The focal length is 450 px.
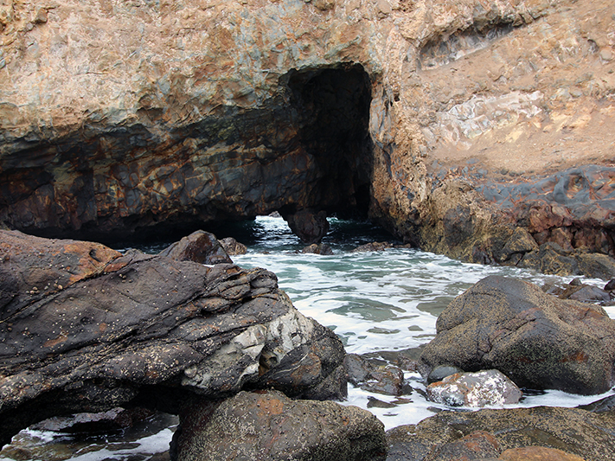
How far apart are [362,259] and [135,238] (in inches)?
278

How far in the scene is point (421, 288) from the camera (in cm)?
645

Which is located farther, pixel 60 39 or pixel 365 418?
pixel 60 39

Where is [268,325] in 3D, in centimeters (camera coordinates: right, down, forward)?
(-21, 52, 243)

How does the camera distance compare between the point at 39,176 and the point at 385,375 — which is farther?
the point at 39,176

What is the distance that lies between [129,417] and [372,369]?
169 cm

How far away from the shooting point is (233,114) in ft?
34.9

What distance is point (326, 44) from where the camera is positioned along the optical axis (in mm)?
10097

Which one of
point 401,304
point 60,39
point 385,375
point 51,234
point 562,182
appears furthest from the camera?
point 51,234

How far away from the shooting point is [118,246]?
521 inches

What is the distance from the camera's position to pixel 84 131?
9.85 m

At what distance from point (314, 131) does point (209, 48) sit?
12.1 ft

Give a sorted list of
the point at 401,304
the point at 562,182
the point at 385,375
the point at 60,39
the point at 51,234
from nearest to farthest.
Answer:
the point at 385,375
the point at 401,304
the point at 562,182
the point at 60,39
the point at 51,234

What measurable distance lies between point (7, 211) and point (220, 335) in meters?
11.0

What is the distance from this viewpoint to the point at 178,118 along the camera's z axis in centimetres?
1038

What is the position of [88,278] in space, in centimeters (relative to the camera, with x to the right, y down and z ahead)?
(-105, 23, 215)

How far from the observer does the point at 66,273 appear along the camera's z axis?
210cm

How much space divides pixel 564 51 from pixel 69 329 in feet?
34.8

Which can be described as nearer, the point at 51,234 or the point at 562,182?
the point at 562,182

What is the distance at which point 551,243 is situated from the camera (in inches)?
288

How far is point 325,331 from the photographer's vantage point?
9.31 feet

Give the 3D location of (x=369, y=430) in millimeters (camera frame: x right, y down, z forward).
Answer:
(302, 968, 2166)

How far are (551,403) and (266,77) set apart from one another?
29.9 feet
